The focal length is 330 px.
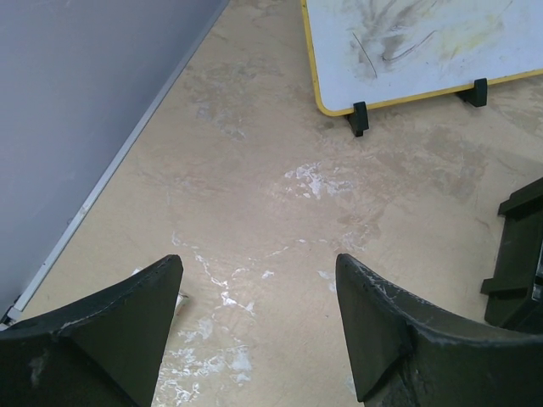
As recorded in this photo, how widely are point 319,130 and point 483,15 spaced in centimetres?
22.0

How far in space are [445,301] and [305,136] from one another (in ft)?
0.78

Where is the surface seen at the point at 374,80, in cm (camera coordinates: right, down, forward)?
(11.1, -14.1, 36.8)

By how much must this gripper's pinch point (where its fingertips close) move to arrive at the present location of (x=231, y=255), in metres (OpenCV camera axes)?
(-0.040, 0.028, 0.207)

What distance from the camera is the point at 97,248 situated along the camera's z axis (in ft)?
1.19

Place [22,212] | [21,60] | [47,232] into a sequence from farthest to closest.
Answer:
1. [47,232]
2. [22,212]
3. [21,60]

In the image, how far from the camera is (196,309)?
1.113 feet

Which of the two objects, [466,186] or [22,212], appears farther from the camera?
[466,186]

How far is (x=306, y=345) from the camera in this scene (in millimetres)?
326

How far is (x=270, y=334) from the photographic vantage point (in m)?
0.33

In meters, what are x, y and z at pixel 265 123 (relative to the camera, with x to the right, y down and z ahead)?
(-0.012, -0.102, 0.405)

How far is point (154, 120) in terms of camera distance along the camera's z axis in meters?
0.41

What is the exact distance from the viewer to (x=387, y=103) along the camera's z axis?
1.229 feet

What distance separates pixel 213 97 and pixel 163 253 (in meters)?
0.20

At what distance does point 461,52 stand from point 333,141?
17.6 cm

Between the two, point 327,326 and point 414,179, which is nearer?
point 327,326

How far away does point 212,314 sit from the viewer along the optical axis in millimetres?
337

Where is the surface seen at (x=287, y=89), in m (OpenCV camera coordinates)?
(0.015, -0.149, 0.419)

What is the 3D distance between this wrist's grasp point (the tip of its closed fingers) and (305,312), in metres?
0.21

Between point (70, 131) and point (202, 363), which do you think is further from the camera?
point (70, 131)

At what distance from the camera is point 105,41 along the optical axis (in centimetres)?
34.2

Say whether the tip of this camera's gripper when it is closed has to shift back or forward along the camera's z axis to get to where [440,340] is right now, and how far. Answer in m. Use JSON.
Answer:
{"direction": "back", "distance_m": 0.091}

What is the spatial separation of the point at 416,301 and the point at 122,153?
400 millimetres

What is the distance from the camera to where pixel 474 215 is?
362mm

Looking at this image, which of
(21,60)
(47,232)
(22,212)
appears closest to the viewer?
(21,60)

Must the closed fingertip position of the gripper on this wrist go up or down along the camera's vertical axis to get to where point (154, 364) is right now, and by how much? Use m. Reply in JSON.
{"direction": "down", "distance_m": 0.030}

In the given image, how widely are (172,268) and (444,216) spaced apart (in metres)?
0.32
